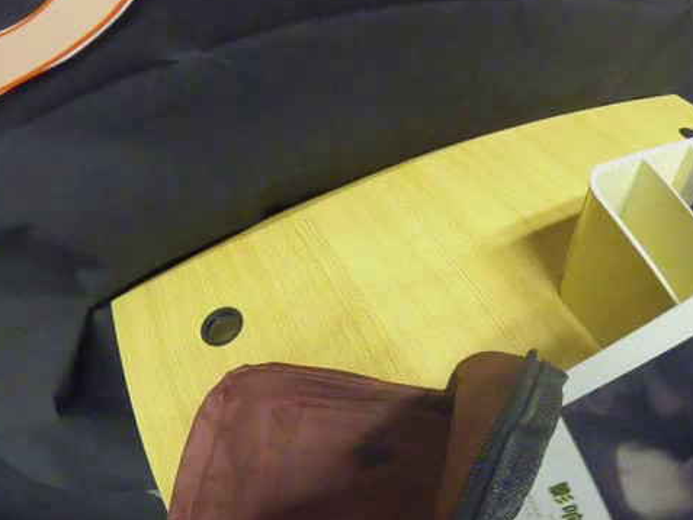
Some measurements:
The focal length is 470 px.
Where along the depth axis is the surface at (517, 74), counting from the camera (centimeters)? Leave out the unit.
57.6
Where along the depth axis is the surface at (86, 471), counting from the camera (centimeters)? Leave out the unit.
50.1
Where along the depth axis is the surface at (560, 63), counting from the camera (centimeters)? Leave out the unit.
57.8
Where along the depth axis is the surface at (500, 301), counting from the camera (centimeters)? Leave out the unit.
51.6
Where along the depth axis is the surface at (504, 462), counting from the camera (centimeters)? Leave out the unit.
12.0
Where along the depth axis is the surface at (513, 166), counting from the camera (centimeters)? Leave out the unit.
67.7
